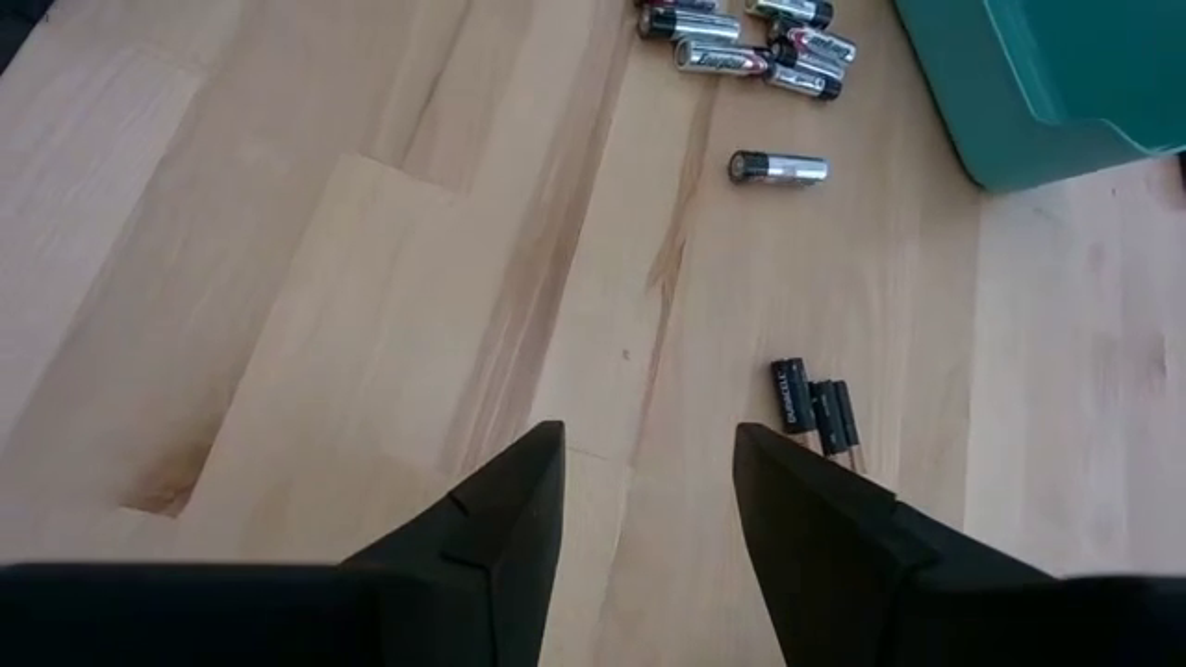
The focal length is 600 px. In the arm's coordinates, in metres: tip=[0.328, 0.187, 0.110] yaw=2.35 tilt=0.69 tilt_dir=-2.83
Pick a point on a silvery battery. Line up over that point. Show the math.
Silvery battery: pixel (701, 56)
Spot straight below the gripper: (511, 462)
Offset right in the picture ~ 0.079 m
Offset up in the picture ~ 0.186 m
Picture right, in the arm's axes = (cos(yaw), sin(yaw)) = (cos(2.35), sin(2.35)) = (-0.703, 0.711)
Picture up, in the arm's axes = (-sin(yaw), cos(yaw)) = (-0.711, -0.703)
Move = offset right * picture right + offset up * picture up = 0.079 * (-0.703, 0.711) + 0.186 * (-0.711, -0.703) = (-0.188, -0.075) m
New position = tip + move = (0.328, 0.187) + (-0.188, -0.075) = (0.140, 0.112) m
Distance to move = sqrt((-0.188)**2 + (-0.075)**2) = 0.202 m
Lined up before moving (within 0.02 m)? 0.202 >= 0.02, so no
